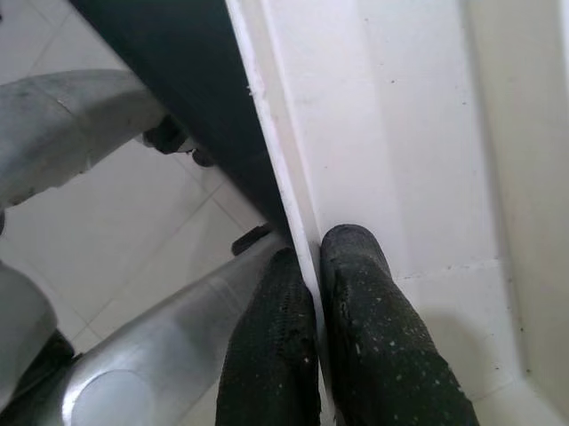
### Tell me if pixel [375, 147] is farther away than pixel [310, 390].
Yes

### How far back from the lens is pixel [166, 360], in inches? Leave out the unit.
12.1

### For this image, is pixel [141, 374] less than 6 in away from the camera?
No

### i need the depth for pixel [531, 322]
Measure in inches. Leave out the unit.
4.9

### At what distance from the camera does pixel [412, 92] appear, in inches? Leave out the unit.
4.7

### How far away from the viewer does pixel [548, 408] sit, in inches? Leave out the unit.
4.8

